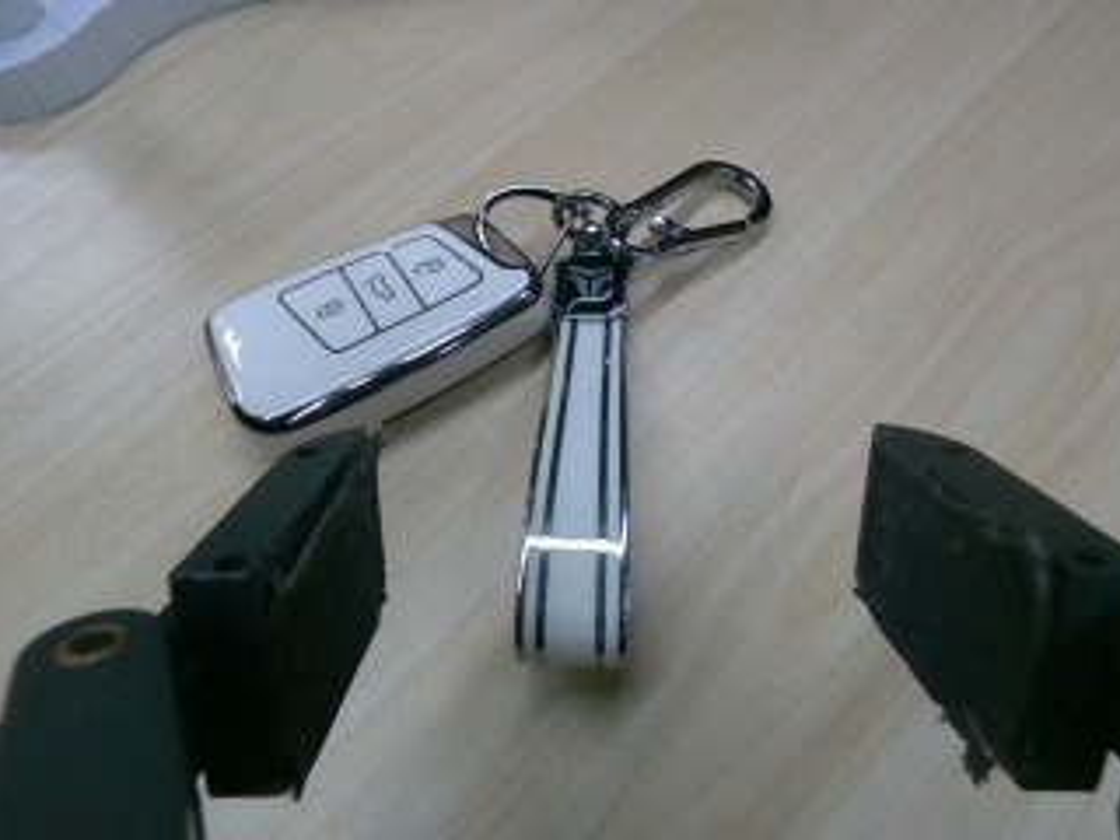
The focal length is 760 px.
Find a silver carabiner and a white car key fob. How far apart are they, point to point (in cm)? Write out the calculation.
Silver carabiner: at (670, 239), depth ≈ 16.1 cm
White car key fob: at (344, 341), depth ≈ 14.6 cm
Difference across the image ≈ 6.9 cm
Depth difference = 16.1 - 14.6 = 1.5 cm
Straight-line distance = √(difference across the image² + depth difference²) = √(6.9² + 1.5²) = 7.1 cm
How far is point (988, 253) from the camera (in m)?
0.167
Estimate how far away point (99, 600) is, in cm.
14.1
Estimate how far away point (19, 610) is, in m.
0.141
